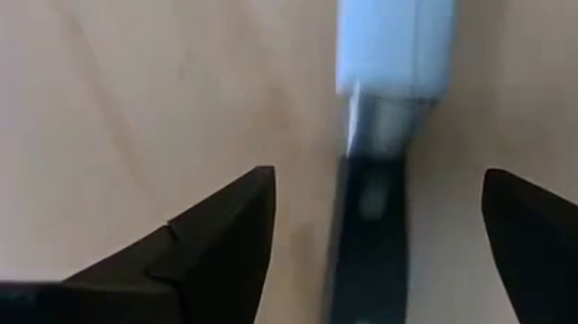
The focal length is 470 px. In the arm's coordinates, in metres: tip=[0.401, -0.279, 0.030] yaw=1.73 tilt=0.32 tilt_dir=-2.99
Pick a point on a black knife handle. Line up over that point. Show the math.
Black knife handle: pixel (369, 247)
Going straight down, the gripper lands at: (382, 198)
Error right in the image ~ -0.004 m
Error up in the image ~ -0.010 m
Image right, in the arm's axes = (cos(yaw), sin(yaw)) = (cos(1.73), sin(1.73)) = (-0.159, 0.987)
Image up, in the arm's axes = (-sin(yaw), cos(yaw)) = (-0.987, -0.159)
Move = error right * image right + error up * image up = -0.004 * (-0.159, 0.987) + (-0.010) * (-0.987, -0.159) = (0.011, -0.002) m
Target = tip + move = (0.401, -0.279) + (0.011, -0.002) = (0.412, -0.281) m
Distance to move = sqrt(0.011**2 + (-0.002)**2) = 0.011 m
Lined up to begin with (within 0.02 m)? 0.011 < 0.02, so yes
